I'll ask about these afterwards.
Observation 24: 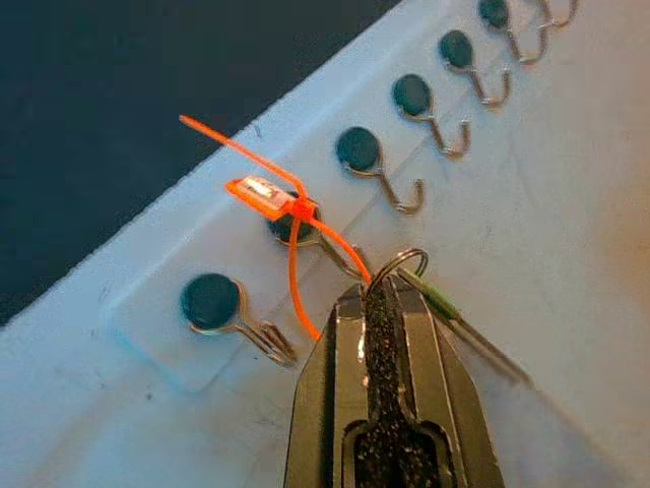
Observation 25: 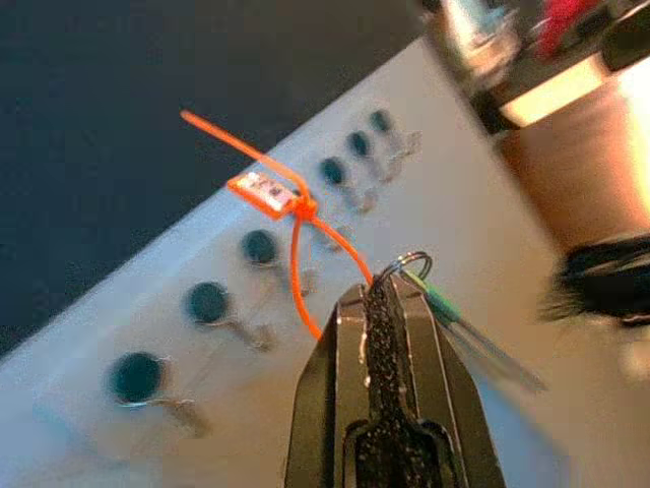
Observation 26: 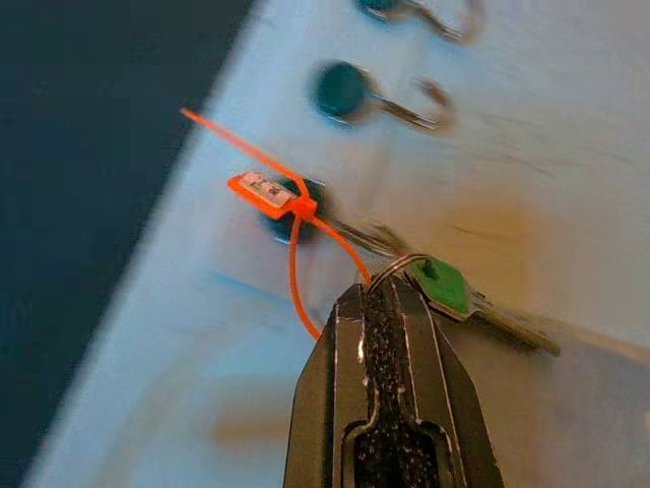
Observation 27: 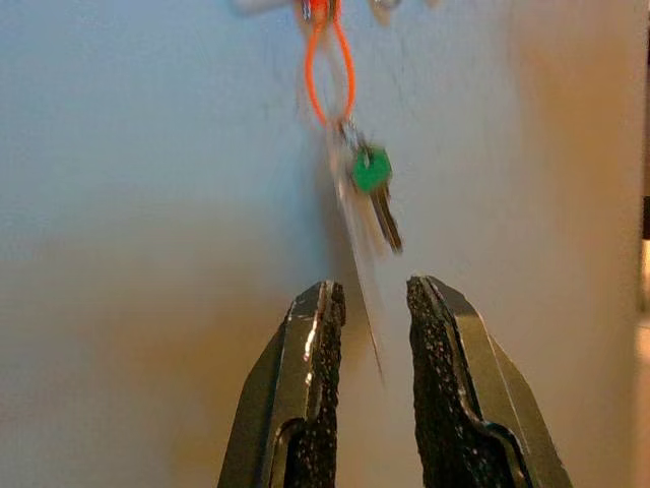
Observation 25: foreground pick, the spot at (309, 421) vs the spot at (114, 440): the spot at (309, 421)
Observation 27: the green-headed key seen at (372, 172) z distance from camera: 170 millimeters
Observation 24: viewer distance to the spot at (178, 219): 137 millimeters
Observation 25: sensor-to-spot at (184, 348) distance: 171 millimeters
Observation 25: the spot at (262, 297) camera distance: 202 millimeters
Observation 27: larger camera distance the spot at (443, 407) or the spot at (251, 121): the spot at (251, 121)
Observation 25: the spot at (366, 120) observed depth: 303 millimeters
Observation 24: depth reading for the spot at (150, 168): 137 millimeters
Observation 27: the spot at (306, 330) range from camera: 84 millimeters
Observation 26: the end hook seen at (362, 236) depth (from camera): 128 millimeters
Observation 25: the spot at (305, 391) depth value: 74 millimeters
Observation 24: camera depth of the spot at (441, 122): 187 millimeters
